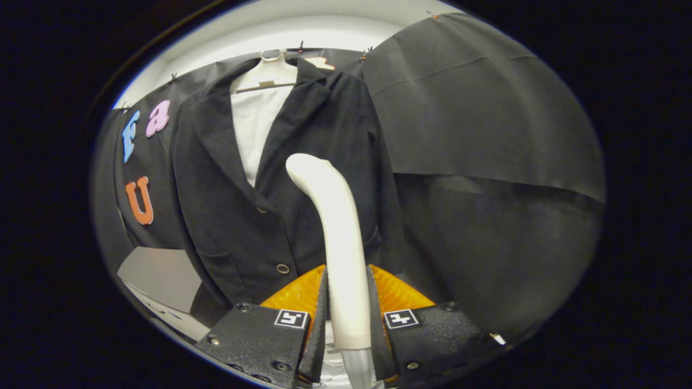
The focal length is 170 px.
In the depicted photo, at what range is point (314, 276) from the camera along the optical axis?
118 millimetres

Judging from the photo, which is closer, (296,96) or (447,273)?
(296,96)

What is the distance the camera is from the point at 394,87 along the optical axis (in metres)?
0.519

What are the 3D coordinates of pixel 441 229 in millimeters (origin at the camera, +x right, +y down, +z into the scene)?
(285, 118, 488)

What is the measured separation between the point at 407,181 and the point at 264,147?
49.2 centimetres

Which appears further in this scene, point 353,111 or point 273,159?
point 353,111

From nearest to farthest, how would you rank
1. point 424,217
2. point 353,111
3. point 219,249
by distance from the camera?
point 219,249 < point 353,111 < point 424,217

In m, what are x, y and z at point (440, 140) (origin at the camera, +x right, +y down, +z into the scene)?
(0.253, -0.185, 0.421)

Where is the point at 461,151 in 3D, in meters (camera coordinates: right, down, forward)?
(0.288, -0.137, 0.373)

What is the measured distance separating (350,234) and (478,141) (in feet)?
1.360

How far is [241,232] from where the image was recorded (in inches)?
8.87

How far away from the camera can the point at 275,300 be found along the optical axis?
8.0 centimetres

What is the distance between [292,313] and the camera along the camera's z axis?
6.5 centimetres

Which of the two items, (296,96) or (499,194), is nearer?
(296,96)

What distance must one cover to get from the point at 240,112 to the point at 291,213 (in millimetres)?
212

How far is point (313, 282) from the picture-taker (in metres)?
0.109

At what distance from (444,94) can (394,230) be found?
457mm

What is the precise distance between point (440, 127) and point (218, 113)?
1.717ft

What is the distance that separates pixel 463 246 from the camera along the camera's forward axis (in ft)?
1.371

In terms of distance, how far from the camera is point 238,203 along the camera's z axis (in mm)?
219

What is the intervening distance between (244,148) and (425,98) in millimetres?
521

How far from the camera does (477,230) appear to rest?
36.9 cm

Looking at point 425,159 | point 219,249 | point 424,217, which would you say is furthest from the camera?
point 424,217
